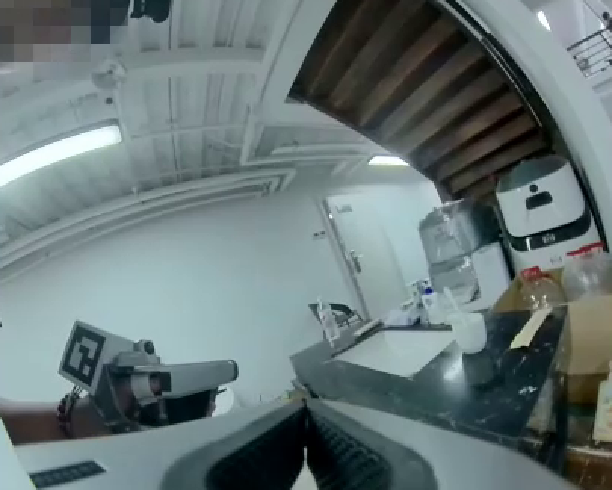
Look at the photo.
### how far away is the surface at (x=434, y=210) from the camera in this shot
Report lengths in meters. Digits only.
1.77

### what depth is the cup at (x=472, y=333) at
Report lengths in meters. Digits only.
0.44

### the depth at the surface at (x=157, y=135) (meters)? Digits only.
1.63

